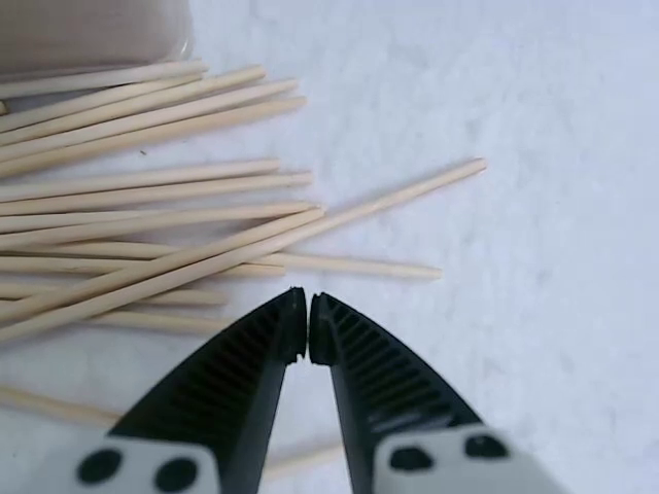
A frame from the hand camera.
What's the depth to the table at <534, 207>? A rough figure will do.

approximately 8 in

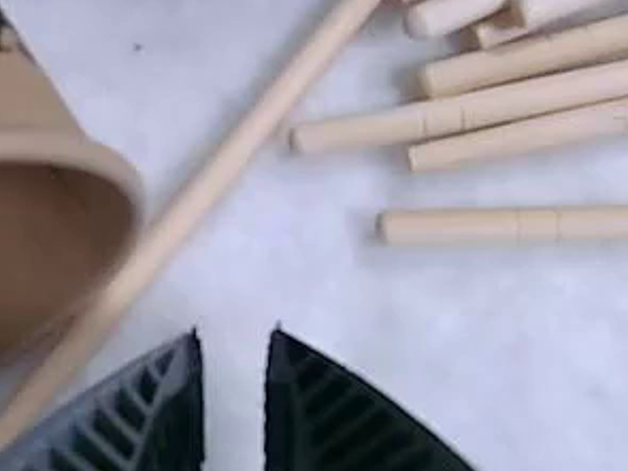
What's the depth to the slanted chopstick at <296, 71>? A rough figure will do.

approximately 6 in

